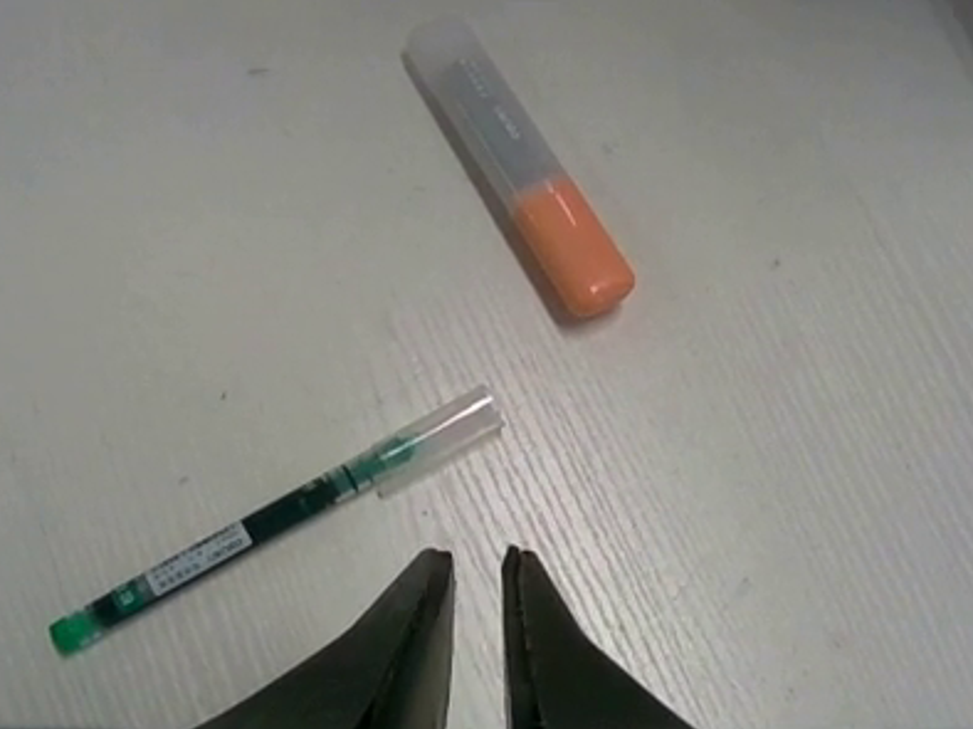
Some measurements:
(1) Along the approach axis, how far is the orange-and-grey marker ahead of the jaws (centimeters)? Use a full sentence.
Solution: In the gripper's forward direction, the gap from the tips to the orange-and-grey marker measures 17.0 centimetres.
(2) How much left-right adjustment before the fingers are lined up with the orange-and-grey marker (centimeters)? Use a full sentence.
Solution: Laterally, the orange-and-grey marker lies away from the gripper tips by 1.8 centimetres to the right.
